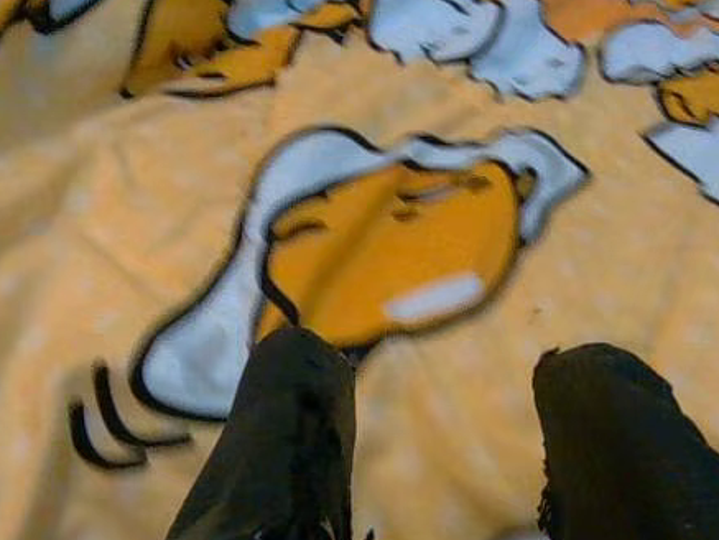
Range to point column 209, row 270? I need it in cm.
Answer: 28.9
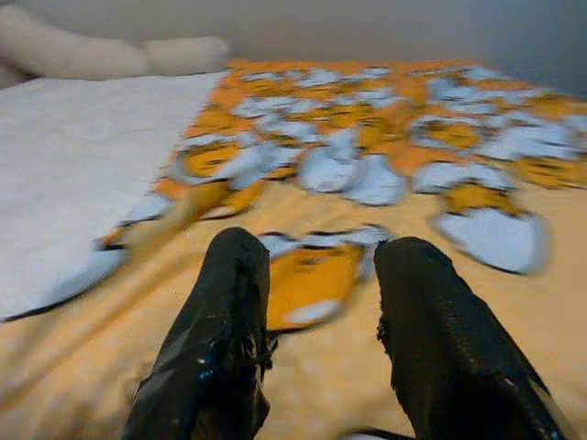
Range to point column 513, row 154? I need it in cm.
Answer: 60.7
